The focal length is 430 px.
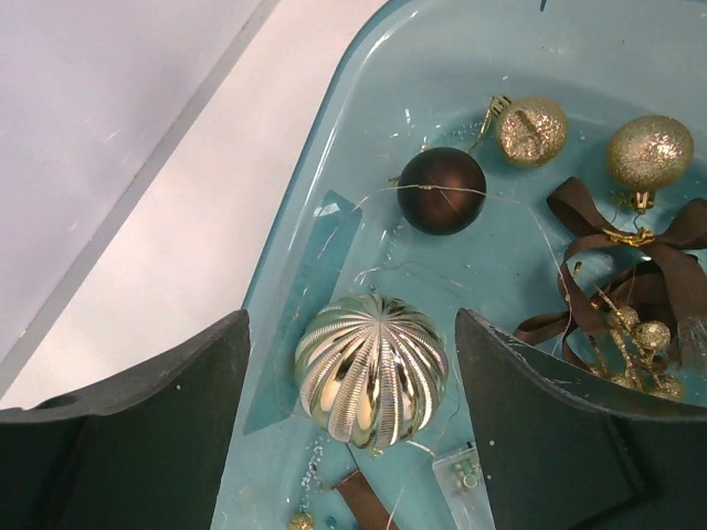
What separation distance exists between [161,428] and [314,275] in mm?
136

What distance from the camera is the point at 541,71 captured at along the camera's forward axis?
25.5cm

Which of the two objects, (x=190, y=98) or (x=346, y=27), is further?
(x=190, y=98)

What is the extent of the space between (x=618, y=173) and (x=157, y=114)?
29.8 centimetres

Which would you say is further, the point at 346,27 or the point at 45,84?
the point at 346,27

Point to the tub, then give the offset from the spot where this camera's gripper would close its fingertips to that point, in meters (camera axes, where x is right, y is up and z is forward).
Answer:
[320, 133], offset (-0.014, 0.076, 0.044)

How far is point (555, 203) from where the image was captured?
0.773ft

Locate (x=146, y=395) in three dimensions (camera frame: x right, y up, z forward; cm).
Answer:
(-3.8, -2.4, 7.8)

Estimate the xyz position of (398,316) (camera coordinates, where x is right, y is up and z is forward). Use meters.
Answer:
(0.020, -0.025, 0.201)

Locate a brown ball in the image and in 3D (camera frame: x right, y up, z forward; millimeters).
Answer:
(441, 190), at (43, 37, 216)

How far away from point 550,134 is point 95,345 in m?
0.334

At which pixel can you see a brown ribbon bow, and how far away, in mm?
[641, 276], 211 mm

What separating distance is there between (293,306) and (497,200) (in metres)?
0.135

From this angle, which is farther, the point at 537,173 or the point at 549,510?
the point at 537,173

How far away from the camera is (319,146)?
0.193 metres

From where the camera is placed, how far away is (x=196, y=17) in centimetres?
28.4

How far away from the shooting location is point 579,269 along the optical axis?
23.2 centimetres

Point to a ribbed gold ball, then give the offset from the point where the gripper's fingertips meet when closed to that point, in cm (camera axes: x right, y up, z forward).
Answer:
(371, 370), offset (0.9, -2.9, 3.8)

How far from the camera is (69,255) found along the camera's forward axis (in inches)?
12.78

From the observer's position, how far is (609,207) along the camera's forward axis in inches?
9.38

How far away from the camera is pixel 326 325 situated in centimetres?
20.3
